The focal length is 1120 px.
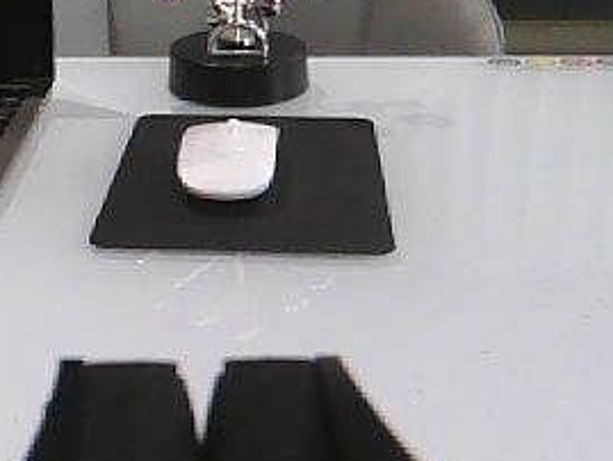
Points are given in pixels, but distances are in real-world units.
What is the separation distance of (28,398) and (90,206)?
18.8cm

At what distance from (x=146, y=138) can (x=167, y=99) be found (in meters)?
0.082

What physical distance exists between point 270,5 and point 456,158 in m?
0.196

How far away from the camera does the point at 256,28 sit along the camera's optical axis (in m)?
0.797

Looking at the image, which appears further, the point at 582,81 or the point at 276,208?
the point at 582,81

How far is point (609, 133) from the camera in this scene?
2.473 feet

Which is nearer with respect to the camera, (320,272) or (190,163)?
(320,272)

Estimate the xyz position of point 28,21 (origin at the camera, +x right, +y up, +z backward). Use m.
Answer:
(-0.200, 0.150, -0.787)

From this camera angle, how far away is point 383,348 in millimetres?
508

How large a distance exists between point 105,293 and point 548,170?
29.4 cm

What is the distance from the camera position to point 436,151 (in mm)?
719

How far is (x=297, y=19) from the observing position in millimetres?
1012

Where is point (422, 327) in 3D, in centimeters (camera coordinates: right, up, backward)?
(5.2, -4.3, -52.5)

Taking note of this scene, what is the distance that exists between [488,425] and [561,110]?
38.2 cm

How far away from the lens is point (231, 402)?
0.116m

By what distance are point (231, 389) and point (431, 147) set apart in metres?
0.618

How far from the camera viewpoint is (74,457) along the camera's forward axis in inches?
3.97

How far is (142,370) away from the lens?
0.387 ft

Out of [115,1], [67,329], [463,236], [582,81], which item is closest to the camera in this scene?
[67,329]

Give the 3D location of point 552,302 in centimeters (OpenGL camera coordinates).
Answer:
(11.5, -3.3, -55.1)

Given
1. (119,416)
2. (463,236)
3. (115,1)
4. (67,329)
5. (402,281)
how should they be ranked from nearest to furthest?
1. (119,416)
2. (67,329)
3. (402,281)
4. (463,236)
5. (115,1)

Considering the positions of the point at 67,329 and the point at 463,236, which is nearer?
the point at 67,329

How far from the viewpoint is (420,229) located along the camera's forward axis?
0.616 metres
